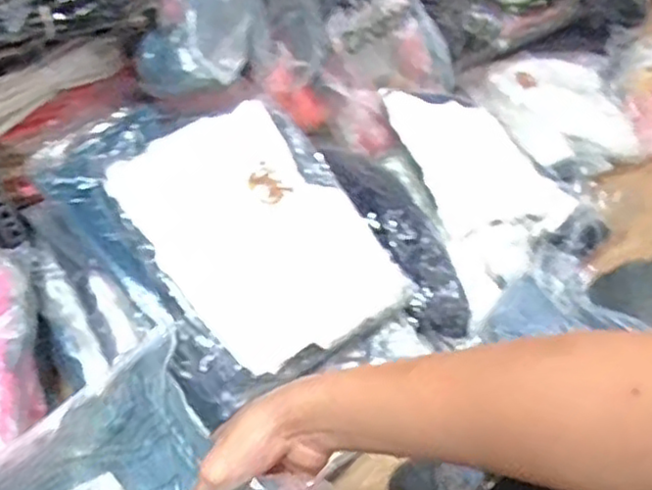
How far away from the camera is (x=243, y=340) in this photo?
2.096 ft

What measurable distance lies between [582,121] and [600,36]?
0.210 m

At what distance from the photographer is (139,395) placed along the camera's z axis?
0.563m

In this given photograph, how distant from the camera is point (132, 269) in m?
0.662

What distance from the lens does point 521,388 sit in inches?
13.23

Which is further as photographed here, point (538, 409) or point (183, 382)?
point (183, 382)

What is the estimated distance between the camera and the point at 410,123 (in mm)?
887

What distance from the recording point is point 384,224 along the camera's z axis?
75.0 cm

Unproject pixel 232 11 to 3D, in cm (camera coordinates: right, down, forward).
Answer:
(-9.4, -23.5, 68.8)

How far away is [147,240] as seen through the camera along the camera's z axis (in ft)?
2.141

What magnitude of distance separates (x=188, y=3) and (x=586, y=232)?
611 millimetres

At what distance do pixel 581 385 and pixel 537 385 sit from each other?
0.021 m

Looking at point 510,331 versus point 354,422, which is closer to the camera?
point 354,422

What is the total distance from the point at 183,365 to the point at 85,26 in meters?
0.340

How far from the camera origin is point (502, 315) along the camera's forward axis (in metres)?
0.807

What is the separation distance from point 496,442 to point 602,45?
3.524 feet

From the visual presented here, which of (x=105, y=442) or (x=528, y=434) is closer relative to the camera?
(x=528, y=434)

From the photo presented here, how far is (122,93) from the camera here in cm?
76.6

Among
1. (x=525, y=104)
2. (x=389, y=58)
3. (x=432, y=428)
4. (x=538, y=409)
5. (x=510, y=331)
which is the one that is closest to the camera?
(x=538, y=409)

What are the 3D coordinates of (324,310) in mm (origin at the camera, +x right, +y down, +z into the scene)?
(-1, 63, 656)

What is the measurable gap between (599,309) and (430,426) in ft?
1.711

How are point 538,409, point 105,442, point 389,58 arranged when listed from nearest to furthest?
point 538,409 → point 105,442 → point 389,58

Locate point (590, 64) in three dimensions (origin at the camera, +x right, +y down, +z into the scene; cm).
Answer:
(46.1, -31.5, 119.0)
